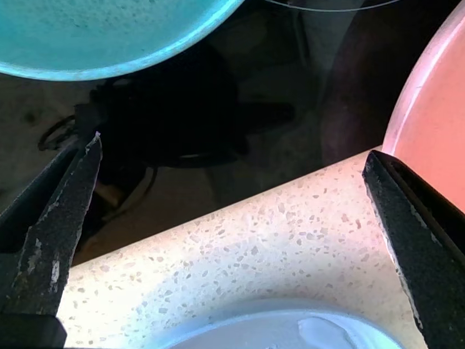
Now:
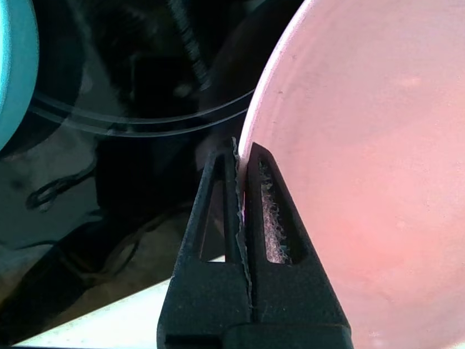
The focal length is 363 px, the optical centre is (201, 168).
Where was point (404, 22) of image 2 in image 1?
out of view
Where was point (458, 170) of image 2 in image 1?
out of view
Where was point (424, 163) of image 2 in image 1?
out of view
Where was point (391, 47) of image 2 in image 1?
out of view
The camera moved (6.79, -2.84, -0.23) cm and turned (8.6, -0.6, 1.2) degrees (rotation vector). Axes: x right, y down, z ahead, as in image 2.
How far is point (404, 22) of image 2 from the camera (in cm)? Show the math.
Same point in image 1: out of view, so can't triangulate
Depth by eye ~ 14.4 cm
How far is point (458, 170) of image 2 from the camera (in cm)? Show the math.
Same point in image 1: out of view, so can't triangulate
Depth by eye ~ 18.3 cm
